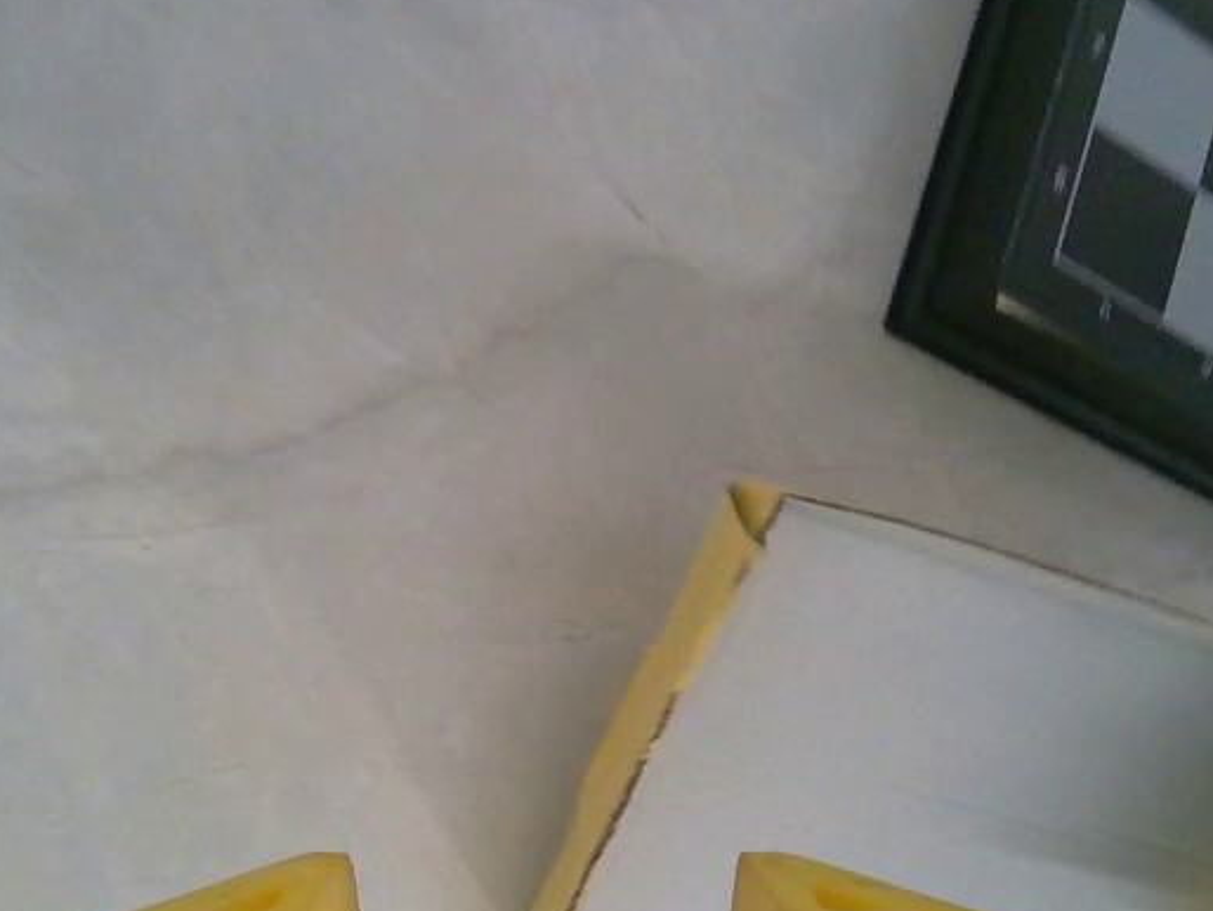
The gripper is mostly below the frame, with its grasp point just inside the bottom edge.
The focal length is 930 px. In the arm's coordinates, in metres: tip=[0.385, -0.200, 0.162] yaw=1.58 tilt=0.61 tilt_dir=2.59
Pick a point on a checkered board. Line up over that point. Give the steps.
Checkered board: at (1157, 248)
Going straight down, the gripper lands at: (341, 731)
Gap right in the image ~ 0.212 m
Gap up in the image ~ 0.125 m
Image right, in the arm's axes = (cos(yaw), sin(yaw)) = (cos(1.58), sin(1.58)) = (-0.009, 1.000)
Image up, in the arm's axes = (-sin(yaw), cos(yaw)) = (-1.000, -0.009)
Move = gap right * image right + gap up * image up = 0.212 * (-0.009, 1.000) + 0.125 * (-1.000, -0.009) = (-0.127, 0.211) m
Goal = tip + move = (0.385, -0.200) + (-0.127, 0.211) = (0.258, 0.011) m
Distance to move = sqrt((-0.127)**2 + 0.211**2) = 0.246 m
Lined up to begin with (within 0.02 m)? 0.246 >= 0.02, so no
